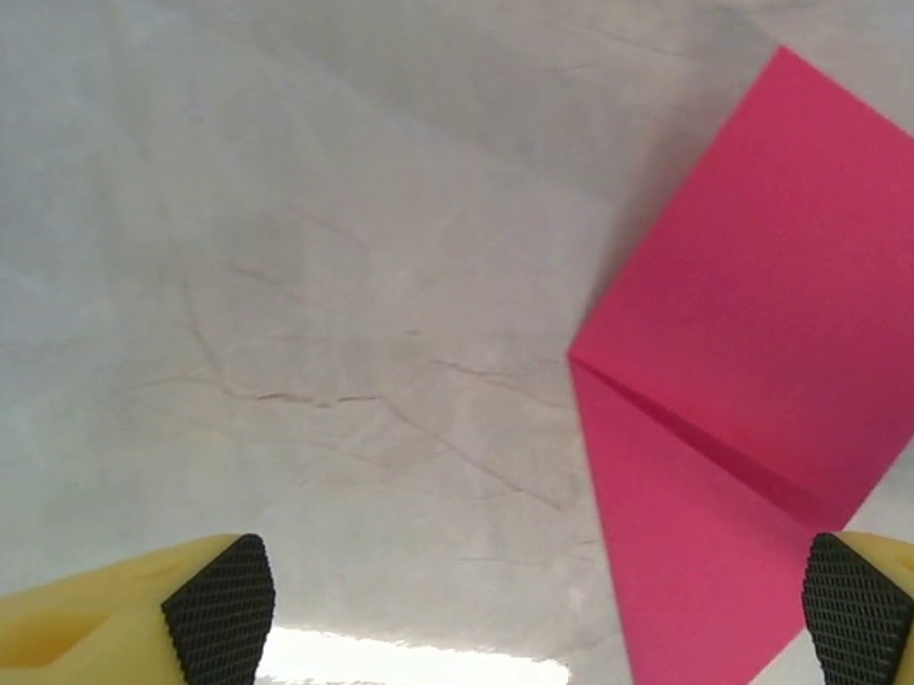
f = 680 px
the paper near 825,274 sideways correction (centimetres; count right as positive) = 7
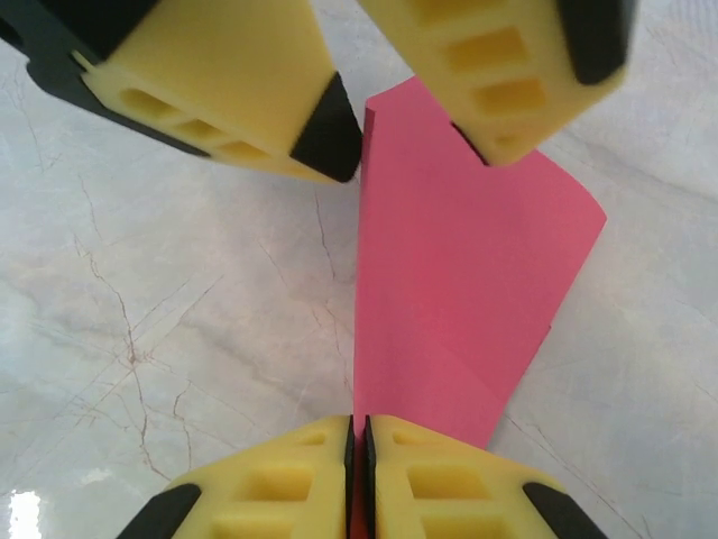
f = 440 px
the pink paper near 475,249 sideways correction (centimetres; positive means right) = 4
